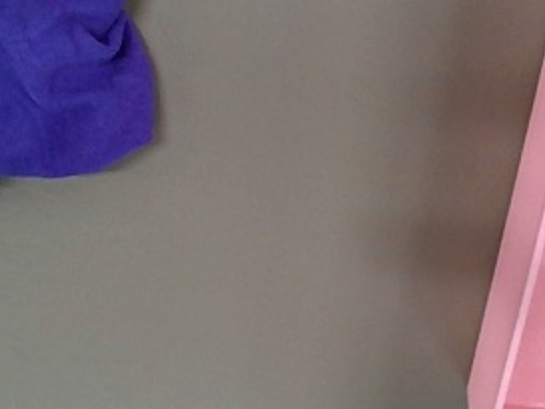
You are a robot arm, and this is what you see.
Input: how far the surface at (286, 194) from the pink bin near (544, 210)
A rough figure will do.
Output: 0.17 metres
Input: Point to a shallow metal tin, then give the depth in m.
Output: not in view
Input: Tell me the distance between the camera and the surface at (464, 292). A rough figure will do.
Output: 0.49 metres
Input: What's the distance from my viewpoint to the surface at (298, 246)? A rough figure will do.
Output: 0.49 metres
